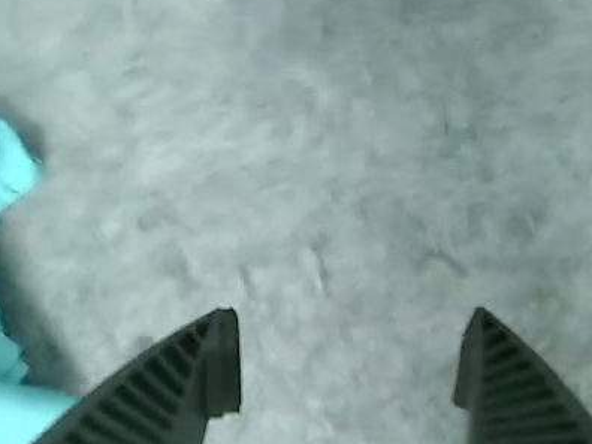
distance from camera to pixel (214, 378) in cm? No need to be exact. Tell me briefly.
The camera sees pixel (214, 378) at a depth of 12 cm.
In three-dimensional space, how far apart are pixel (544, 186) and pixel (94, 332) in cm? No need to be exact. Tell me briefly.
The real-world distance between pixel (544, 186) and pixel (94, 332) is approximately 16 cm.
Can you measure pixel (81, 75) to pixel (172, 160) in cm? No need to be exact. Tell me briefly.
Pixel (81, 75) and pixel (172, 160) are 4 cm apart.
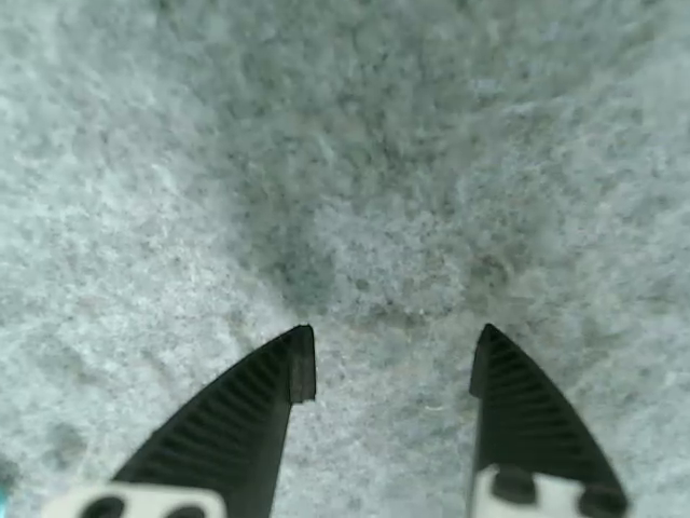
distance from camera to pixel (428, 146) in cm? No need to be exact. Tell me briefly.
The camera sees pixel (428, 146) at a depth of 10 cm.
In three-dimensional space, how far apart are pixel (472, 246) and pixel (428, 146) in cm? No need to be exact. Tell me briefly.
The real-world distance between pixel (472, 246) and pixel (428, 146) is approximately 3 cm.
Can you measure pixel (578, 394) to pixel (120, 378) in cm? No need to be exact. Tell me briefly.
Pixel (578, 394) and pixel (120, 378) are 14 cm apart.
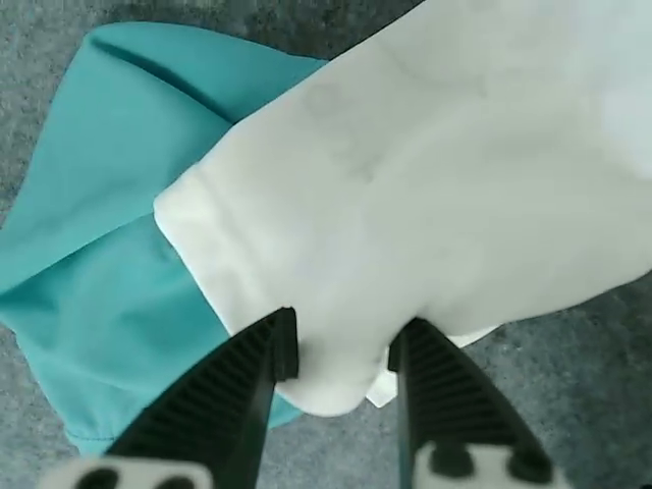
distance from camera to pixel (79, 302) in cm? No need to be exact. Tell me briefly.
The camera sees pixel (79, 302) at a depth of 21 cm.
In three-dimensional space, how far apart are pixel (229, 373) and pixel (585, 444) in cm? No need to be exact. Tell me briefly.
The real-world distance between pixel (229, 373) and pixel (585, 444) is approximately 22 cm.
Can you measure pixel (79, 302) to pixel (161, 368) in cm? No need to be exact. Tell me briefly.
Pixel (79, 302) and pixel (161, 368) are 5 cm apart.
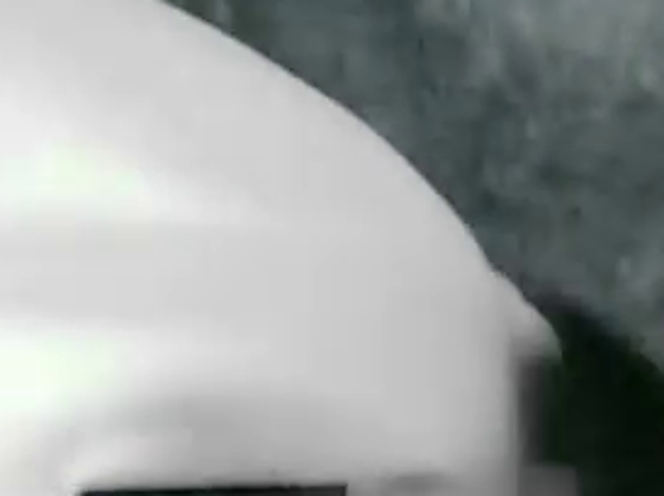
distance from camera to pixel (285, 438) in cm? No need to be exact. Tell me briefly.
The camera sees pixel (285, 438) at a depth of 11 cm.
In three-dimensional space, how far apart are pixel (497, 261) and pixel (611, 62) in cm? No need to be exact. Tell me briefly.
The real-world distance between pixel (497, 261) and pixel (611, 62) is approximately 3 cm.
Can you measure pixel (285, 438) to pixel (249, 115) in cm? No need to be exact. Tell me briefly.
Pixel (285, 438) and pixel (249, 115) are 3 cm apart.
